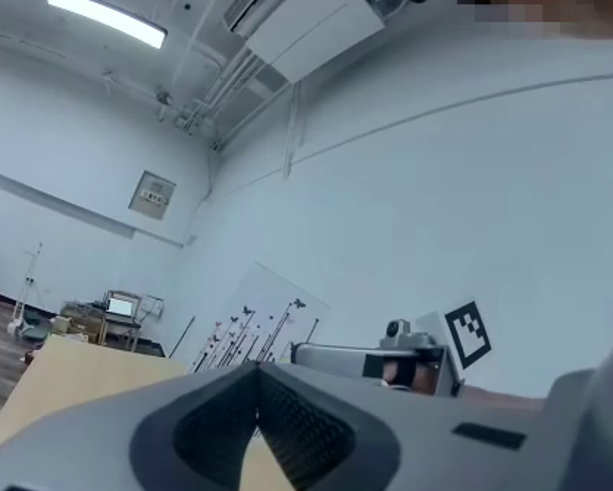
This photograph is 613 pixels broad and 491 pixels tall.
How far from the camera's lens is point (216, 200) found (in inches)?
96.30

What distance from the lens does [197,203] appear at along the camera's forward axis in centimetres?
281.3

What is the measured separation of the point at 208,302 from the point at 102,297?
1631 millimetres

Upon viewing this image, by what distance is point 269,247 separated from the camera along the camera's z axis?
148.5 centimetres

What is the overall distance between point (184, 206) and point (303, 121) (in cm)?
193.7

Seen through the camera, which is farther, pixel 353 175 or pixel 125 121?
pixel 125 121

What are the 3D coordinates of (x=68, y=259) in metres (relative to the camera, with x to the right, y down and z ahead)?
(-2.777, 0.151, 1.688)

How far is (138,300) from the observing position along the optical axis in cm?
205.0

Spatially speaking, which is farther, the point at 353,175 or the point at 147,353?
the point at 147,353

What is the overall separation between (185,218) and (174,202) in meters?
0.274

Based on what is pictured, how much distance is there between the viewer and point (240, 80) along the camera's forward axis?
192.4cm

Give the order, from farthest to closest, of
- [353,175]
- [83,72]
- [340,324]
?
1. [83,72]
2. [353,175]
3. [340,324]

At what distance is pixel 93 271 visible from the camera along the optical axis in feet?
6.254

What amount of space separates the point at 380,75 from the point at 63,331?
3.659 meters

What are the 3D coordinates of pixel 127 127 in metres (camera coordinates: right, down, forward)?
(-2.243, -1.616, 2.100)

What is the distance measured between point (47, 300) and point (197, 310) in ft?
6.625

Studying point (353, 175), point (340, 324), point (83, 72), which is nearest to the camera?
point (340, 324)

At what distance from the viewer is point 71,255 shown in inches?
67.53

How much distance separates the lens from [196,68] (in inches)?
74.68

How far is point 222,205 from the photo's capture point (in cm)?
228.9

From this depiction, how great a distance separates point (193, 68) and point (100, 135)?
1452mm

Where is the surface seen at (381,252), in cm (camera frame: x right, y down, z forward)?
(32.2, 2.7, 96.6)

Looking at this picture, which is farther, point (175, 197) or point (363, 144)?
point (175, 197)
